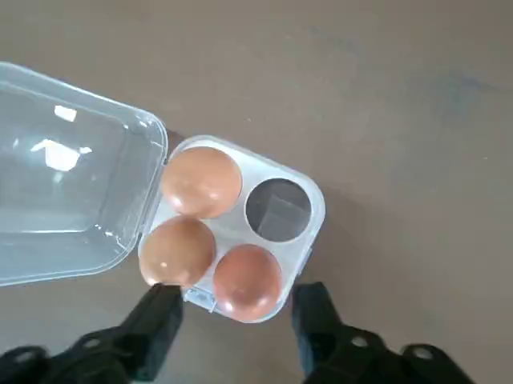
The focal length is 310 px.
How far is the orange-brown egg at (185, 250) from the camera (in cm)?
18.5
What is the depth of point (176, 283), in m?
0.178
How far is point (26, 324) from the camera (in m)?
0.254
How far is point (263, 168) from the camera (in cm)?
19.1
